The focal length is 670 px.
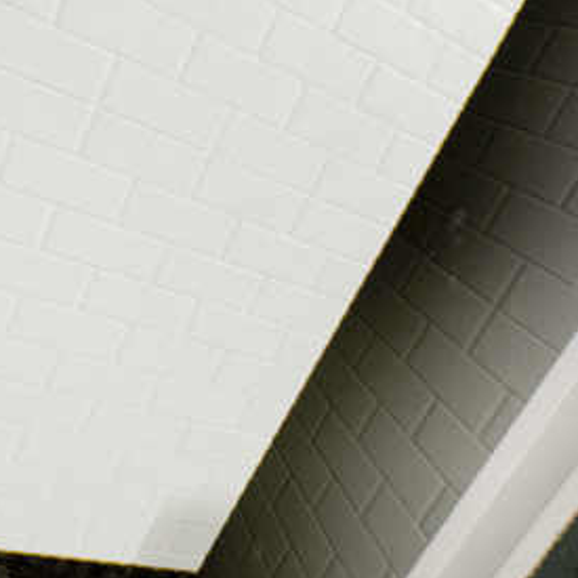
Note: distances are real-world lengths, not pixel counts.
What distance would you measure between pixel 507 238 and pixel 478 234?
118 mm

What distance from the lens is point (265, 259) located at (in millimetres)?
2442

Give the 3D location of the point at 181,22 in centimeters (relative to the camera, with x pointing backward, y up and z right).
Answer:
(-195, 80, -33)

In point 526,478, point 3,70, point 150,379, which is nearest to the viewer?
point 3,70

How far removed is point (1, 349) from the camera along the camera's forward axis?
7.20ft

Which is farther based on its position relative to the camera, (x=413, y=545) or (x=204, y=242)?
(x=204, y=242)

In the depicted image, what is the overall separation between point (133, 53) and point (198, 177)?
451 mm

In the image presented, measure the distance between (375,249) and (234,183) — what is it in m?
0.65

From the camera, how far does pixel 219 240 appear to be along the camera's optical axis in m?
2.33

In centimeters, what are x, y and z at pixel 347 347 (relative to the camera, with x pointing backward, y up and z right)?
(-262, -22, 21)

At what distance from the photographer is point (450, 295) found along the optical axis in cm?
227

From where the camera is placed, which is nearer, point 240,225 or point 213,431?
point 240,225

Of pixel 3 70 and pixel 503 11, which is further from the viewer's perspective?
pixel 503 11

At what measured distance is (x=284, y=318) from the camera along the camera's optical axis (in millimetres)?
2595

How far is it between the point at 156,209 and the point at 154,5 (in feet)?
2.08

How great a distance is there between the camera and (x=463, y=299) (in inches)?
87.5

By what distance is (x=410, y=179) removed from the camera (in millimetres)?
2527

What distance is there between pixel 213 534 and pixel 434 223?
1656 millimetres

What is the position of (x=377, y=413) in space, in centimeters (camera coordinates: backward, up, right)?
(-240, -42, 29)

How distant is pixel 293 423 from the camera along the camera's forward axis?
9.09ft

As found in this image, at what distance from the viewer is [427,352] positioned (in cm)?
228

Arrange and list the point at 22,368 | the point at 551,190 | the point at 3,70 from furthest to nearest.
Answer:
the point at 22,368
the point at 551,190
the point at 3,70

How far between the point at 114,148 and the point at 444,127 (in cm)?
119
